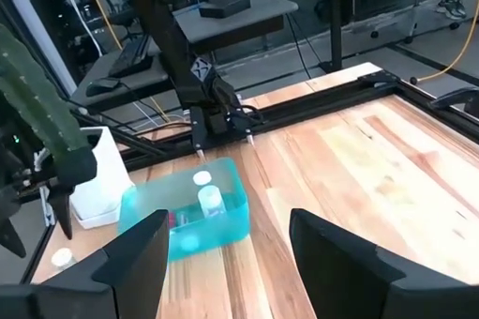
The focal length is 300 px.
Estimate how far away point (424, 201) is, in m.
0.393
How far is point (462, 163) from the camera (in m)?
0.422
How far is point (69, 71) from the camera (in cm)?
323.3
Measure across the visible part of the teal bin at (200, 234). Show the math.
Actual span ~ 13.1 cm
Edge pixels: (169, 174), (195, 253)
Span in the image = sqrt((195 - 169)**2 + (253 - 174)**2) = 83 px
